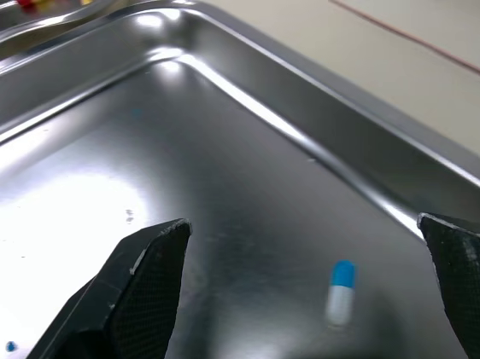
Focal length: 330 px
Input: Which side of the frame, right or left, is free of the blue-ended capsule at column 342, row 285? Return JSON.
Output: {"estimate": "left"}
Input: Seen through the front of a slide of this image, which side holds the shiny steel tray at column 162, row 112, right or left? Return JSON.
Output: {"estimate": "left"}
